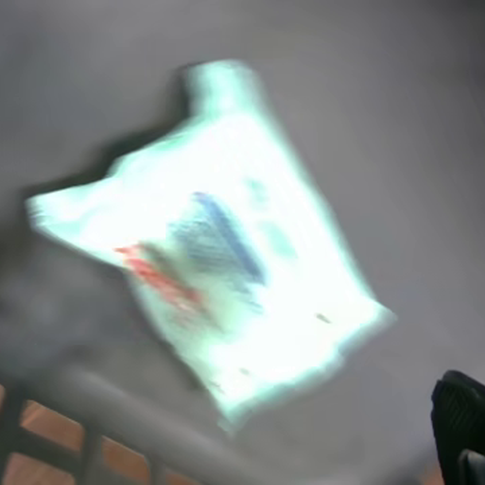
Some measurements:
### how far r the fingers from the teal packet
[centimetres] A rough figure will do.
9

